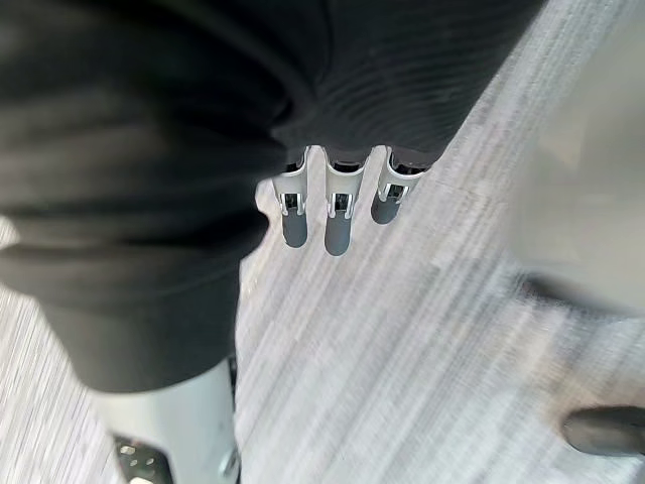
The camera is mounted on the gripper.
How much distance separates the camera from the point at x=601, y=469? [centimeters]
Approx. 39.8 centimeters.
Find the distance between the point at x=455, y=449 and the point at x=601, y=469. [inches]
Approx. 7.5 inches.
